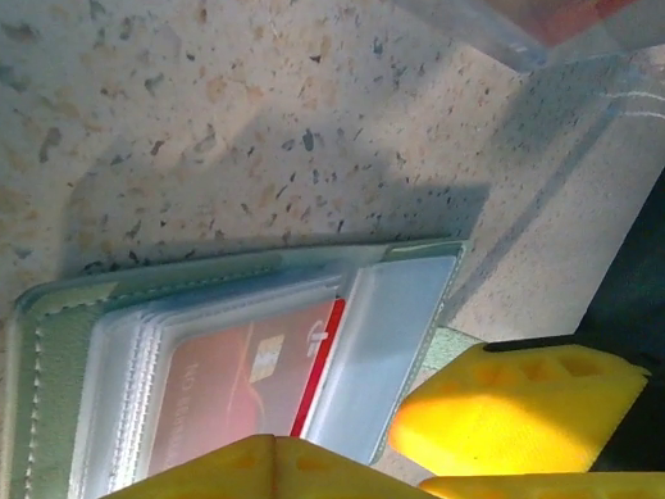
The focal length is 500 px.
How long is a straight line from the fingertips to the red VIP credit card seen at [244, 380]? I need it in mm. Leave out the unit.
19

